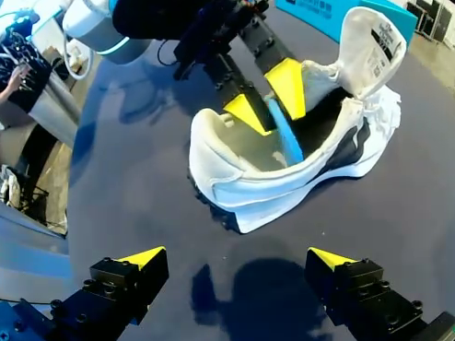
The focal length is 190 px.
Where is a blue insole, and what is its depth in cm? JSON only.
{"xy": [286, 135], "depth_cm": 12.6}
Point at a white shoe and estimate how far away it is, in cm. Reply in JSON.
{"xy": [298, 176], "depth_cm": 13.3}
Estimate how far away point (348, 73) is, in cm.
13.6
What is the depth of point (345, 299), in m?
0.063
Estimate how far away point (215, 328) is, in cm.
16.0
